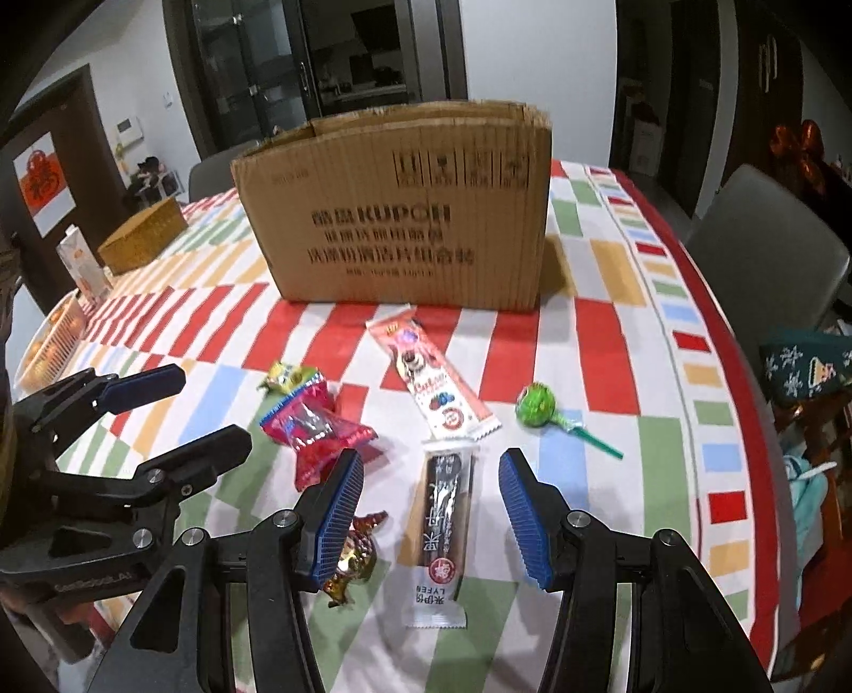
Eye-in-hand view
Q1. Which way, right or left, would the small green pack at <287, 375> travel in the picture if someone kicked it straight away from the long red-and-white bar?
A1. left

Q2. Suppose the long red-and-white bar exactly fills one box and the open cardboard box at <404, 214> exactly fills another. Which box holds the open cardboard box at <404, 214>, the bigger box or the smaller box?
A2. the bigger box

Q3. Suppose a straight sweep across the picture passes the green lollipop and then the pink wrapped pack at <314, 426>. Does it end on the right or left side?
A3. left

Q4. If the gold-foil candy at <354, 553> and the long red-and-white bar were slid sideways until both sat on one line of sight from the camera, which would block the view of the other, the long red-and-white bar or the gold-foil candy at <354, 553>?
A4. the gold-foil candy

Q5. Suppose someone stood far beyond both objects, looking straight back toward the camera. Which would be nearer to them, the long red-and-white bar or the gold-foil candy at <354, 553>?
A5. the long red-and-white bar

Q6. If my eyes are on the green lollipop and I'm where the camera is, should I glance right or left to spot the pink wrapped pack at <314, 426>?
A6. left

